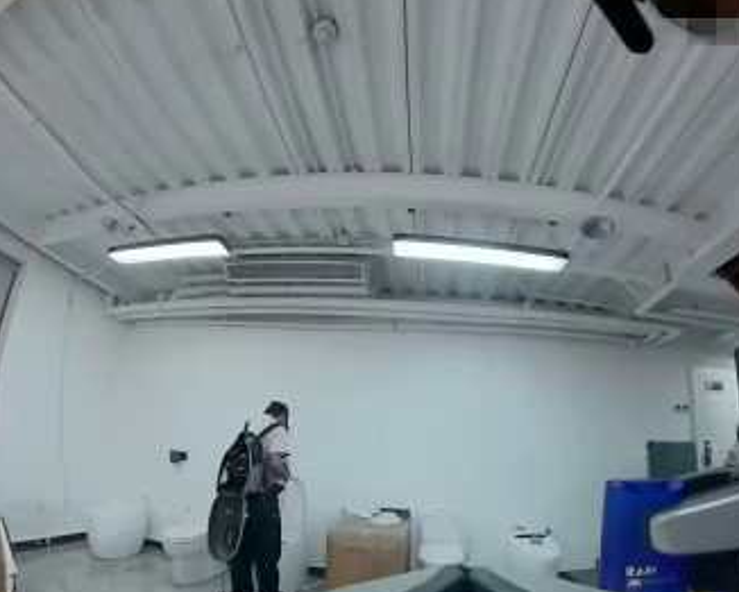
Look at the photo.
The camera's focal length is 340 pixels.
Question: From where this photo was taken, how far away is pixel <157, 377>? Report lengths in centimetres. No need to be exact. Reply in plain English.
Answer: Seen from the camera, pixel <157, 377> lies at a depth of 388 cm.

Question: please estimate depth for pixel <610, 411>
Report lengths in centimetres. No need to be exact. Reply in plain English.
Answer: Seen from the camera, pixel <610, 411> lies at a depth of 292 cm.

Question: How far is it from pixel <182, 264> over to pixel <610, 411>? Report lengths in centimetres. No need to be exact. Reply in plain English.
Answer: The straight-line distance between pixel <182, 264> and pixel <610, 411> is 484 cm.

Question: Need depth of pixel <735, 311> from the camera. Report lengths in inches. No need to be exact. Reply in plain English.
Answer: Seen from the camera, pixel <735, 311> lies at a depth of 97 in.

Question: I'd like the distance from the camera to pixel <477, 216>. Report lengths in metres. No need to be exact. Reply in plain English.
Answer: The camera sees pixel <477, 216> at a depth of 2.56 m.

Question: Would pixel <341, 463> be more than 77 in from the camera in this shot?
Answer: Yes.

